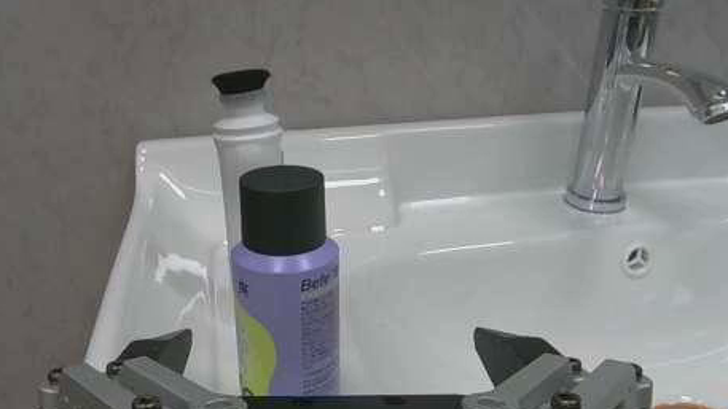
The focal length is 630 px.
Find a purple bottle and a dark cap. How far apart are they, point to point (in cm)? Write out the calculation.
Purple bottle: pixel (287, 257), depth ≈ 24.1 cm
Dark cap: pixel (279, 196), depth ≈ 23.6 cm
Gap in the image plane ≈ 2.3 cm
Depth gap = 24.1 - 23.6 = 0.5 cm
Straight-line distance = √(gap in the image plane² + depth gap²) = √(2.3² + 0.5²) = 2.4 cm
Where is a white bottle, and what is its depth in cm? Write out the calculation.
Location: (247, 132)
Edge pixels: (218, 162), (281, 154)
Size in the image = √((281 - 218)² + (162 - 154)²) = 64 px
Real size ≈ 3.6 cm
Depth = focal length × real size / size in the image = 630 × 3.6 / 64 = 35.4 cm
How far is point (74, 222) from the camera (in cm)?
55.7
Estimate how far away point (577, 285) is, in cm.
50.4
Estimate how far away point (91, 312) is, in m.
0.587
